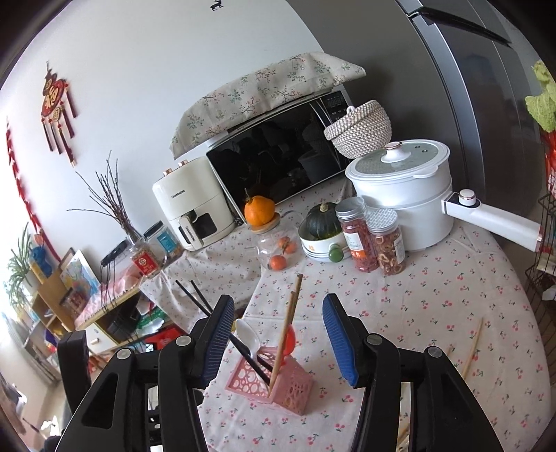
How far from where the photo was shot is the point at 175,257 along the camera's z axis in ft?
2.436

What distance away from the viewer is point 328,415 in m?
0.223

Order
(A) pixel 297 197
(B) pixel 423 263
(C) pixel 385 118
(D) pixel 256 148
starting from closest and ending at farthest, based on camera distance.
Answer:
(B) pixel 423 263, (C) pixel 385 118, (D) pixel 256 148, (A) pixel 297 197

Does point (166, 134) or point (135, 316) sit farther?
point (135, 316)

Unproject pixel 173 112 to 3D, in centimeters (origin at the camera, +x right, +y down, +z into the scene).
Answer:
(-45.8, -57.2, 71.4)

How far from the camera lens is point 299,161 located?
594 millimetres

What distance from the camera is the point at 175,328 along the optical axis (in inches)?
36.42

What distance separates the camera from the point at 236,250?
729 millimetres

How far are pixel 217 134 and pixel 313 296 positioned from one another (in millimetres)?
465

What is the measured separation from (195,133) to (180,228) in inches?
13.43

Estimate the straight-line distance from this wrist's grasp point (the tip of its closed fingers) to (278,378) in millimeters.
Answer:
145

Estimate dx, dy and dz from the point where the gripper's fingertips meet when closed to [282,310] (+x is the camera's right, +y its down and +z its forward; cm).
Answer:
(0.5, 10.4, 31.6)

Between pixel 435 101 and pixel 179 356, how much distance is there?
0.681m

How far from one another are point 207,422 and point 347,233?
442 mm

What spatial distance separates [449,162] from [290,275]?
568mm

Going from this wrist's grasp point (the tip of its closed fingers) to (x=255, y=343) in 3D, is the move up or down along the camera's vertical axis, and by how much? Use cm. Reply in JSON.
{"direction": "down", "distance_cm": 9.5}

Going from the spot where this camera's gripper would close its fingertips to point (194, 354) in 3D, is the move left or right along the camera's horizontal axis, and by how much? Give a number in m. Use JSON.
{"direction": "left", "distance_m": 0.034}

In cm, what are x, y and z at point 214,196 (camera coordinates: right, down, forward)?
(-22.0, -16.4, 68.7)

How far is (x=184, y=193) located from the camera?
2.079 feet

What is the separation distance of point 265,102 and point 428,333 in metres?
0.629

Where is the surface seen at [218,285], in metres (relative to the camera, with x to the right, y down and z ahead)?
(-0.224, 0.149, 0.749)

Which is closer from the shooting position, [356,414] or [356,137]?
[356,414]

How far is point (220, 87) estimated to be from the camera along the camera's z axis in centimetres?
45.5

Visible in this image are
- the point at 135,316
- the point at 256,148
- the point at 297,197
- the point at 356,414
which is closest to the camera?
the point at 356,414

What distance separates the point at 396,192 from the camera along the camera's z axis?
317 millimetres

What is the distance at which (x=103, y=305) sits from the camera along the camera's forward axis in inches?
30.21

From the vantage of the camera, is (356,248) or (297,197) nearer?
(356,248)
